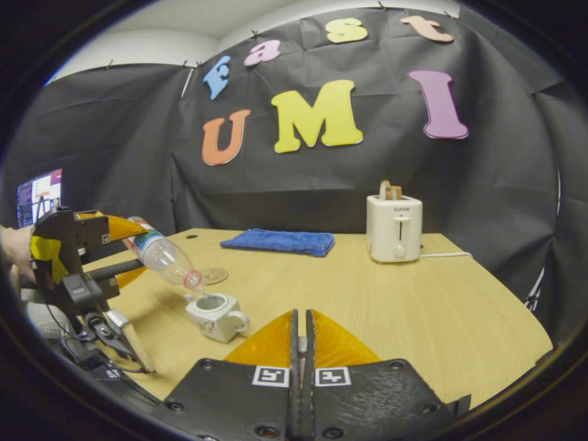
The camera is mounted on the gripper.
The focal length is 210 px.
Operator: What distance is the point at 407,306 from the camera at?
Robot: 267mm
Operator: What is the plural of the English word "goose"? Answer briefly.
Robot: Geese
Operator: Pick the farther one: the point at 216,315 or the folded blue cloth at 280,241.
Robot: The folded blue cloth
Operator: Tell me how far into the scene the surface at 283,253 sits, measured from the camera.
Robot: 587mm
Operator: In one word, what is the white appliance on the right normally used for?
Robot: Toasting
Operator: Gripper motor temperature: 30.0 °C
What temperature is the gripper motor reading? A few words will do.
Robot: 30.0 °C
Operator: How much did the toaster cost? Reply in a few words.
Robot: Can't tell from the photo
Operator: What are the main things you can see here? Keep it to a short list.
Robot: Table, toaster, bottle, mug, blue cloth, coaster, wall letters, grippers
